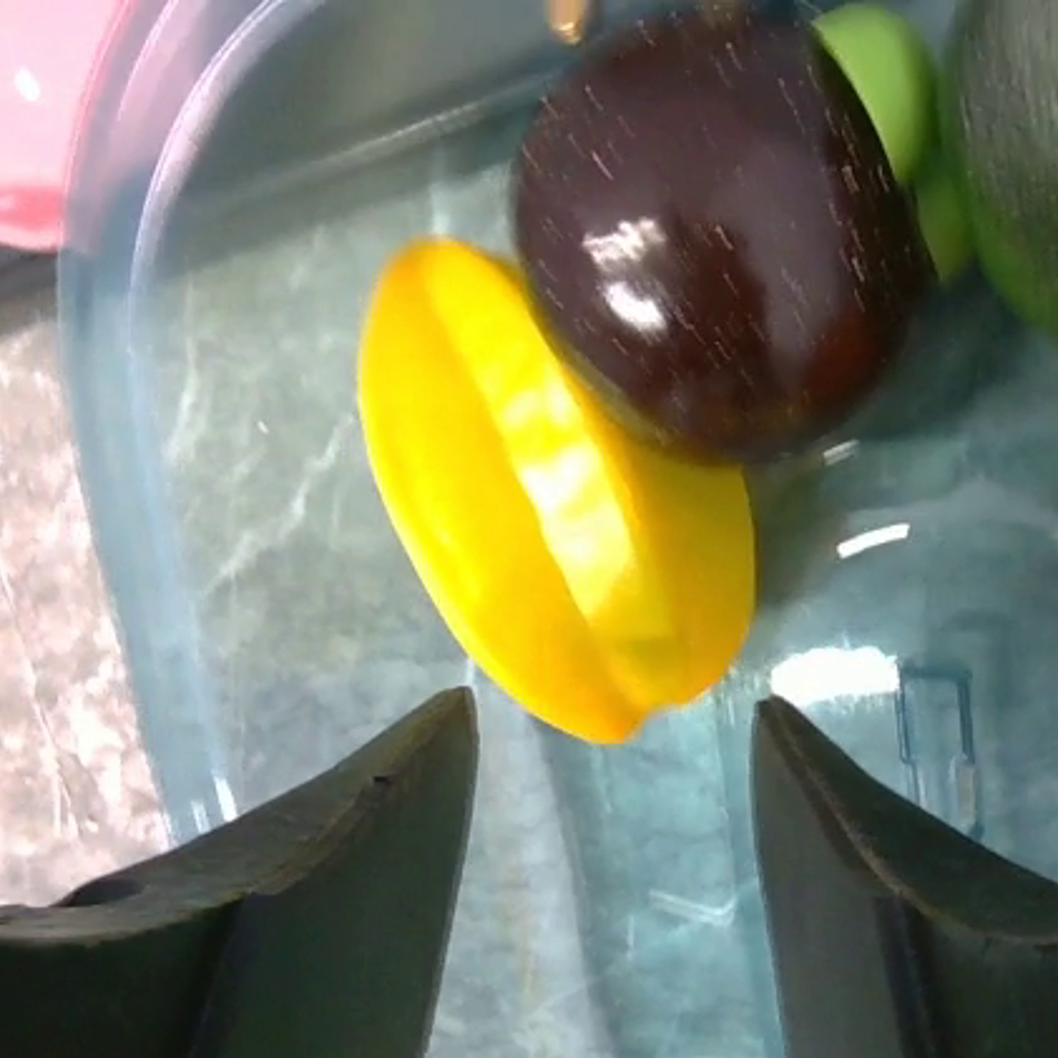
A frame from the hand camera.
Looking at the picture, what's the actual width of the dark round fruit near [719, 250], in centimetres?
It measures about 4.7 cm.

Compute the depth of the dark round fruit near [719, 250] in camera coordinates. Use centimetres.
12.0 cm from the camera.

